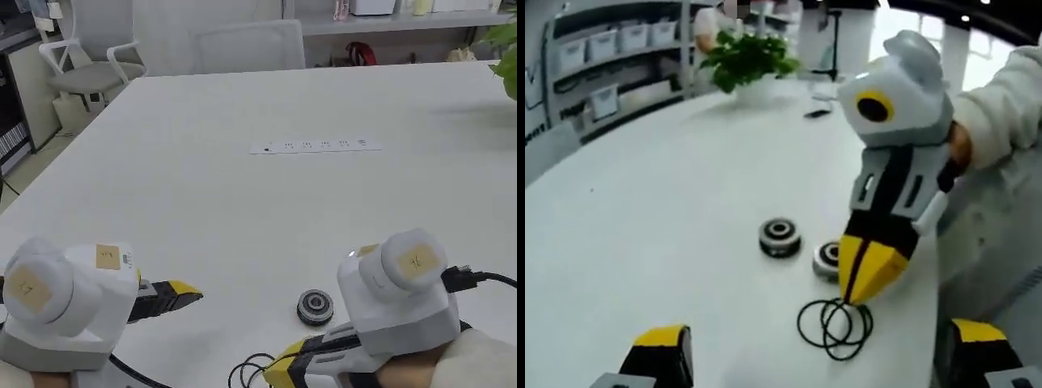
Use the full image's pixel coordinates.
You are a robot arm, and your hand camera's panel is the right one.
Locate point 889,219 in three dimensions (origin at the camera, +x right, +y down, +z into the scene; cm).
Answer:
(7.3, 1.7, 14.9)

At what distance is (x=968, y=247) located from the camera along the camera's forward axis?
0.219 metres

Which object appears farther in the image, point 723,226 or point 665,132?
point 665,132

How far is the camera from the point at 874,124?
0.160 m

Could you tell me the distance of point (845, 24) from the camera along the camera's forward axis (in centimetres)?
411.8

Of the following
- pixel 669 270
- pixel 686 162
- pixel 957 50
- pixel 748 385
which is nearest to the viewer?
pixel 748 385

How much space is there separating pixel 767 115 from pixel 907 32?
0.622 m

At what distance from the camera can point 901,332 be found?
146 mm

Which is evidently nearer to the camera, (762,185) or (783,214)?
(783,214)

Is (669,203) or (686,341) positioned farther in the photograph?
(669,203)

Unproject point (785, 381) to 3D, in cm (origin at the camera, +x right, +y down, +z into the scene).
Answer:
(-0.4, 12.7, 12.4)

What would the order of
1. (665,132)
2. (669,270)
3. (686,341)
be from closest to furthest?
(686,341), (669,270), (665,132)

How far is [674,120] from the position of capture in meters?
0.772

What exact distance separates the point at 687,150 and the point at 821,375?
485 mm

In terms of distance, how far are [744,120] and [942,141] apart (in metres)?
0.608

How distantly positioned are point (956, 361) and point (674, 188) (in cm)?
39.0

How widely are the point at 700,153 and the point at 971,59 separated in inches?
218.09

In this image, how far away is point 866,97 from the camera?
14.3 centimetres

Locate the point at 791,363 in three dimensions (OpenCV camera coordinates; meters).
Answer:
(0.002, 0.119, 0.136)

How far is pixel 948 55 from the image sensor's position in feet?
11.080

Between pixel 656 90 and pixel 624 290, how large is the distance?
8.526ft

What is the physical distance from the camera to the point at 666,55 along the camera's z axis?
224.9 centimetres

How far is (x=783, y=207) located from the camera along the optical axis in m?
0.298
